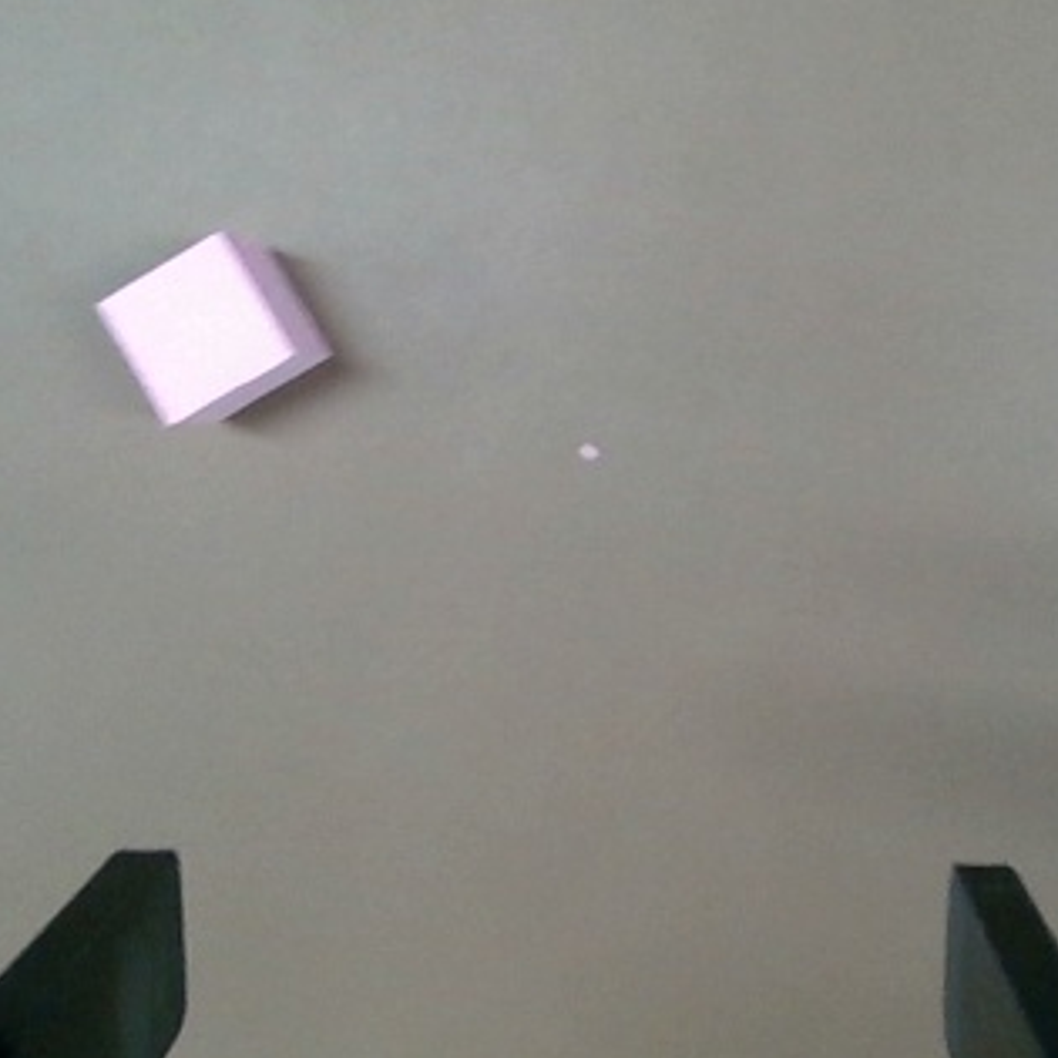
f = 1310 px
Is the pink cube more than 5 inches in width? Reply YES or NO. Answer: NO.
